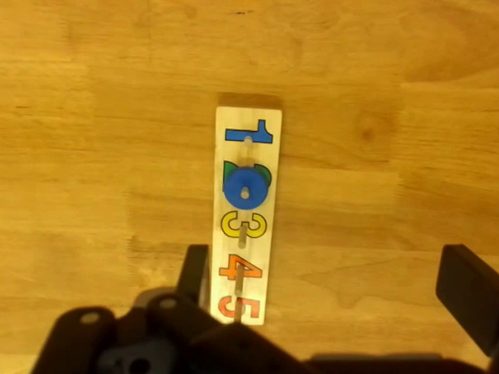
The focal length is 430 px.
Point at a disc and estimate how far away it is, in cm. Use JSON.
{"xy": [257, 188], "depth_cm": 36.0}
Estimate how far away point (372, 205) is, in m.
0.385
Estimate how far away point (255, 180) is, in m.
0.356
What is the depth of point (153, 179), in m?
0.382
